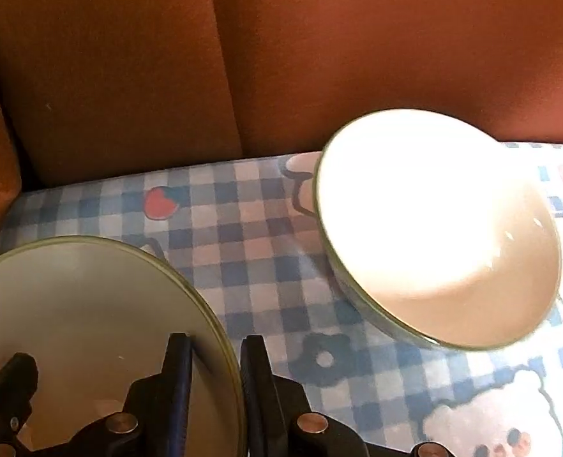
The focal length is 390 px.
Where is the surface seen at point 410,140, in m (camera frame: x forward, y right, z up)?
(0.194, 0.068, 0.045)

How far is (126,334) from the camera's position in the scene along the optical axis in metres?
0.13

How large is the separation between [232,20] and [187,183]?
11.0 cm

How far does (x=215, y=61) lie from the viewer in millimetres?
185

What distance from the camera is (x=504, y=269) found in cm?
18.3

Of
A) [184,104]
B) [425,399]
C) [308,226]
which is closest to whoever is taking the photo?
[425,399]

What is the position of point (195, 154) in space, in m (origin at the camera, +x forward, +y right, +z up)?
(0.244, -0.054, 0.047)

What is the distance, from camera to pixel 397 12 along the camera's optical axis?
181 mm

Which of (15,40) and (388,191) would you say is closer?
(15,40)

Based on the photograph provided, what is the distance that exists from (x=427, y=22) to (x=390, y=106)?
0.07 m

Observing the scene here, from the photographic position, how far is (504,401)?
7.12 inches

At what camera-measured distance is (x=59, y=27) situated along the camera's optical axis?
131 millimetres

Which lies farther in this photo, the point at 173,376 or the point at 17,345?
the point at 17,345

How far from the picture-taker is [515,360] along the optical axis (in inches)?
7.65

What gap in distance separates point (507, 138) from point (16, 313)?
1.165 feet

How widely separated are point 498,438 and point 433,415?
0.150ft

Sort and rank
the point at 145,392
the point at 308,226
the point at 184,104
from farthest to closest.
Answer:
the point at 308,226 > the point at 184,104 > the point at 145,392

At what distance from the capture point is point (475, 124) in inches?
10.87

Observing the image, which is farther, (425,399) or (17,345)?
(425,399)

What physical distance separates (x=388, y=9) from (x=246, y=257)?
0.16 m

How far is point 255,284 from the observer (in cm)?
21.1

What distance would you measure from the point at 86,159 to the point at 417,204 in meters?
0.19

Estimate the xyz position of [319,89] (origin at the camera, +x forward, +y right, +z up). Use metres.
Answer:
(0.224, 0.025, 0.082)
